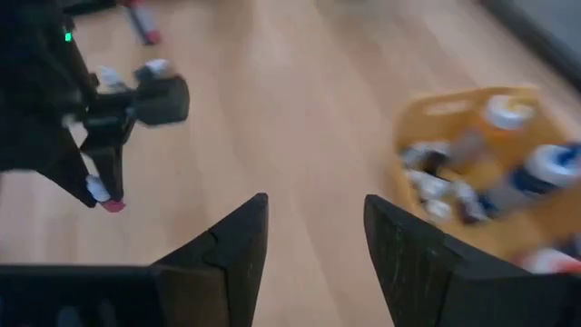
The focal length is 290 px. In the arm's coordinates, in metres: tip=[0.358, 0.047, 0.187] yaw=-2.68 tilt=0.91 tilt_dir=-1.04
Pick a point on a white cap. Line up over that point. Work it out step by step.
White cap: at (507, 117)
Going straight down, the gripper lands at: (319, 290)
Gap right in the picture ≈ 0.166 m
Gap up in the picture ≈ 0.120 m
Picture right, in the arm's axes = (cos(yaw), sin(yaw)) = (cos(-2.68), sin(-2.68)) = (-0.895, -0.445)
Picture up, in the arm's axes = (-sin(yaw), cos(yaw)) = (0.445, -0.895)
Move = gap right × picture right + gap up × picture up = 0.166 × (-0.895, -0.445) + 0.120 × (0.445, -0.895) = (-0.095, -0.181) m
Goal = tip + move = (0.358, 0.047) + (-0.095, -0.181) = (0.263, -0.134) m
Length of the move = √((-0.095)² + (-0.181)²) = 0.204 m
Lined up already (within 0.02 m)? 0.204 ≥ 0.02, so no
